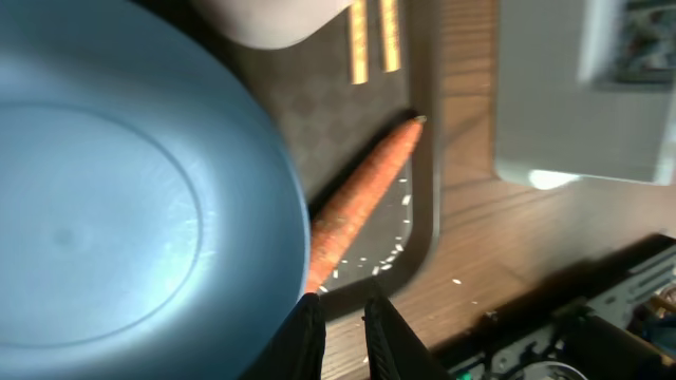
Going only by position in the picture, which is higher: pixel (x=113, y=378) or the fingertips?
The fingertips.
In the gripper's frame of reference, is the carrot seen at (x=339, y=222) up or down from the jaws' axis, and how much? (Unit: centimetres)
2.5 cm down.
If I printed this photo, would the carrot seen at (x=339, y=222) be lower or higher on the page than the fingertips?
Higher.
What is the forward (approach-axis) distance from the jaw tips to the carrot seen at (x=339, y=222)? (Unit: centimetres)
9.0 cm.
